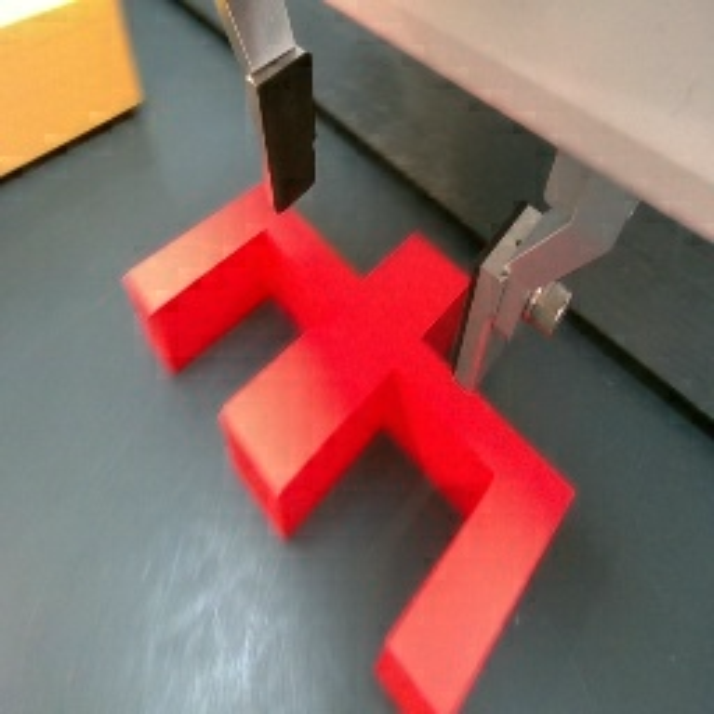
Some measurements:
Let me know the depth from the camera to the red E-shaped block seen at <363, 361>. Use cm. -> 15.4 centimeters.
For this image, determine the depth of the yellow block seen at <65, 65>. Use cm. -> 22.9 centimeters.
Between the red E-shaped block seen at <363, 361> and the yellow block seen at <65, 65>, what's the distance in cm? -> 21.0 centimeters.
